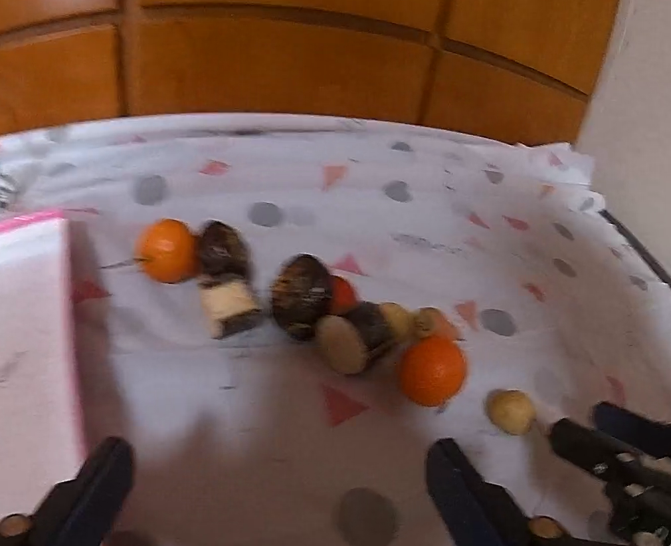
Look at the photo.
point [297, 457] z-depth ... 172 mm
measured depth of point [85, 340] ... 191 mm
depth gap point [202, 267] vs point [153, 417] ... 72 mm
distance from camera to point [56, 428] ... 146 mm
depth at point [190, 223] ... 303 mm
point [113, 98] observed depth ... 389 mm
